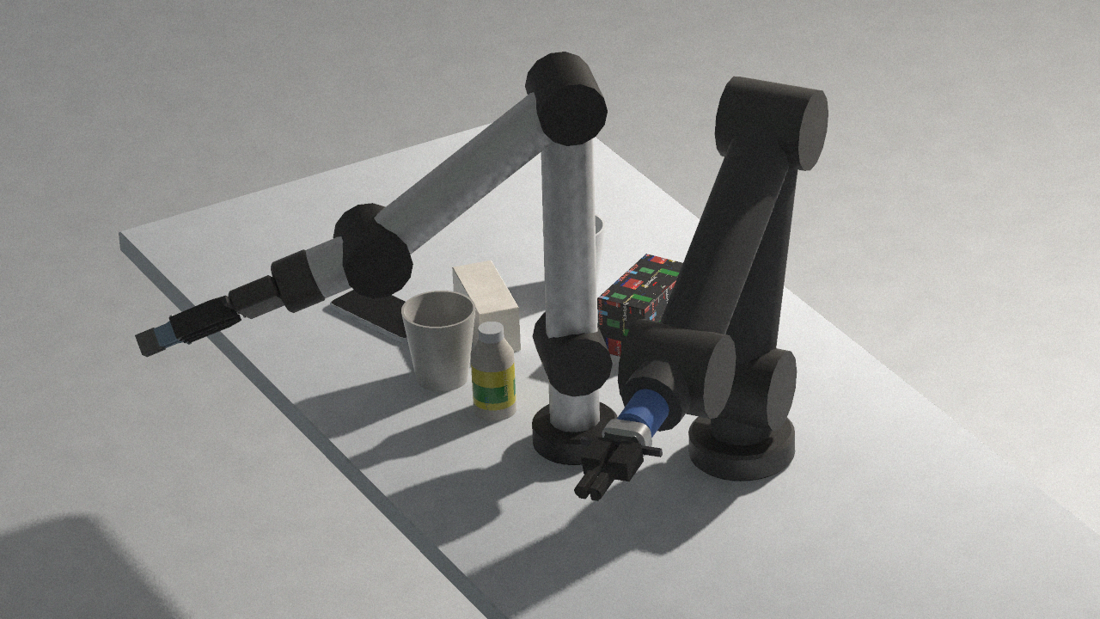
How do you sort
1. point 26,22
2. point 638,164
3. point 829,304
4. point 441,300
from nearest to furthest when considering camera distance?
point 441,300 < point 829,304 < point 638,164 < point 26,22

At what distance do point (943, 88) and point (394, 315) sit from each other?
2.152 meters

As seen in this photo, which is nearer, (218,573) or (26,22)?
(218,573)

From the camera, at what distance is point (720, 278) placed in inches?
184.96

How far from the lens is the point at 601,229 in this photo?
206.59 inches

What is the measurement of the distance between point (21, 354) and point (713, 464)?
1914mm

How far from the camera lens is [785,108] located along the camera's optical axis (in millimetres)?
4783

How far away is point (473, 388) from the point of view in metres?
5.030

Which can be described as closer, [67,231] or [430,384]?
[430,384]

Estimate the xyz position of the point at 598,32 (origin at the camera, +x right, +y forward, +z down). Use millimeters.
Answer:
(86, 7406, -488)

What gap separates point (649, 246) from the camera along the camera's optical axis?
212.06 inches

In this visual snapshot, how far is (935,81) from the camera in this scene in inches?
283.33

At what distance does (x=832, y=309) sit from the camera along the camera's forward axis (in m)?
6.542

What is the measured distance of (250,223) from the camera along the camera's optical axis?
17.974ft

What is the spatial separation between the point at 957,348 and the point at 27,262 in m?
1.510

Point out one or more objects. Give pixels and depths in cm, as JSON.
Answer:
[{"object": "box", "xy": [489, 299], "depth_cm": 516.0}, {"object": "bottle", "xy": [492, 374], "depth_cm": 500.0}]

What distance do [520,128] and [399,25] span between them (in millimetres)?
2760

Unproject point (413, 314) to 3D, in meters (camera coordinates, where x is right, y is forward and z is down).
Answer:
(-0.165, 5.104, 0.006)
